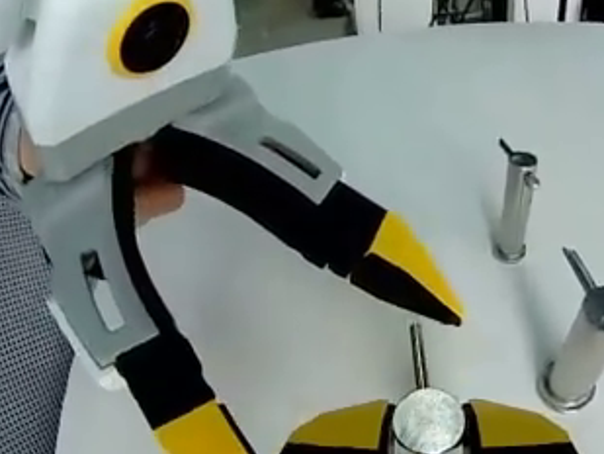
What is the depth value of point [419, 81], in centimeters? The camera is 37.1 cm from point [419, 81].
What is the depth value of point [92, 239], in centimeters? The camera is 11.5 cm from point [92, 239].
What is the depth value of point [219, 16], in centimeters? The camera is 11.1 cm from point [219, 16].
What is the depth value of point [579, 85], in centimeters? The camera is 31.8 cm from point [579, 85].
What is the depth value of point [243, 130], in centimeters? The camera is 15.0 cm from point [243, 130].
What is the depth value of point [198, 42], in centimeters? The camera is 11.3 cm from point [198, 42].
